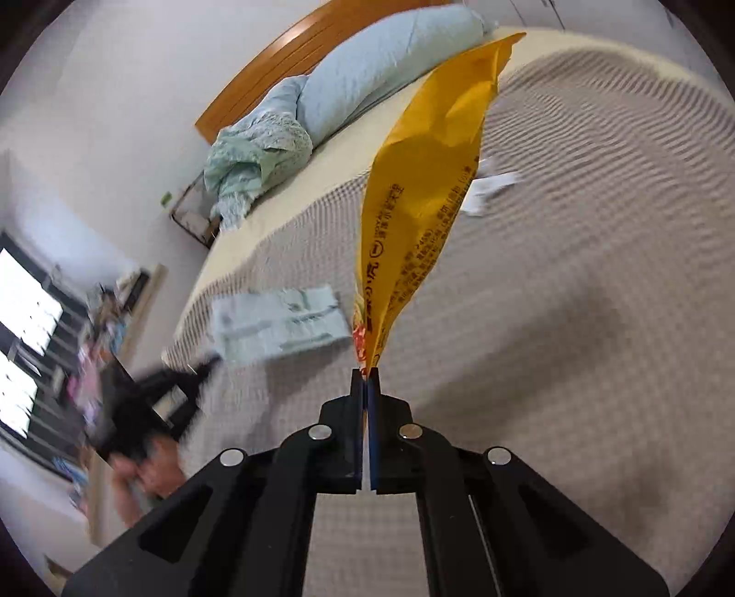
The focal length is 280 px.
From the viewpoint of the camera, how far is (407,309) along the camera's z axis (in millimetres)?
302

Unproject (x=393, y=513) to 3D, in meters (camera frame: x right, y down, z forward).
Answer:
(0.023, 0.170, 0.184)

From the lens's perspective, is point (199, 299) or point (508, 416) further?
point (199, 299)

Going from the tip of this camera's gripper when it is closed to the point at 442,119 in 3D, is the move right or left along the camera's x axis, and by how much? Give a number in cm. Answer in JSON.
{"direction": "right", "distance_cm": 2.5}

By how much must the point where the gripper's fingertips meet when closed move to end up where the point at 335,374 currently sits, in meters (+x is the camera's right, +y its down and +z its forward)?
(-0.035, 0.043, 0.184)

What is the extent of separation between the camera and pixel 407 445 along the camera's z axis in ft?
0.247

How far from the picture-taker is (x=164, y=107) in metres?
1.173

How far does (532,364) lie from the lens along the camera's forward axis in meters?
0.191

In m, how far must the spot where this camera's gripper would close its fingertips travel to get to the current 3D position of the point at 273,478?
0.076

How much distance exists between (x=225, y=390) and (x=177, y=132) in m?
1.919

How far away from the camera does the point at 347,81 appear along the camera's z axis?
0.785 metres

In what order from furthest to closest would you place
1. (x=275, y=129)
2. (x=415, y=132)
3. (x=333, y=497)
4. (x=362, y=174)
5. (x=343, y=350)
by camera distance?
(x=275, y=129) > (x=362, y=174) > (x=343, y=350) > (x=333, y=497) > (x=415, y=132)

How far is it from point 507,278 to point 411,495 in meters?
0.210

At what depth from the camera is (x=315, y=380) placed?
0.326 metres

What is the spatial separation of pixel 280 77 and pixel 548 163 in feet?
5.292

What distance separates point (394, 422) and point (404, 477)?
2.4cm

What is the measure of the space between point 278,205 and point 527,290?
776 millimetres

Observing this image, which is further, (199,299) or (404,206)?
(199,299)

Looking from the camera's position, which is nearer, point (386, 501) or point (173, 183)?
point (386, 501)

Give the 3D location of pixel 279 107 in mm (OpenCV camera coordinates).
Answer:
(-302, -691, 786)

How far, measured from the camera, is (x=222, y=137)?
2.642 feet

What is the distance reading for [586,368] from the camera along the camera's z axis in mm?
159

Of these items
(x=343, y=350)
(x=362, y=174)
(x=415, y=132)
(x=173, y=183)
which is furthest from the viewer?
(x=173, y=183)

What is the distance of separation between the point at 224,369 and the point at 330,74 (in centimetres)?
105.6

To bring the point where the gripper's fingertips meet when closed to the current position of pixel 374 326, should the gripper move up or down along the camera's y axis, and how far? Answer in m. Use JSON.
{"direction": "up", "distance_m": 0.028}

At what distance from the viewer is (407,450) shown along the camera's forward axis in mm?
75

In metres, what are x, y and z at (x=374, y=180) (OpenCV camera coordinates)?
(0.003, -0.040, 0.086)
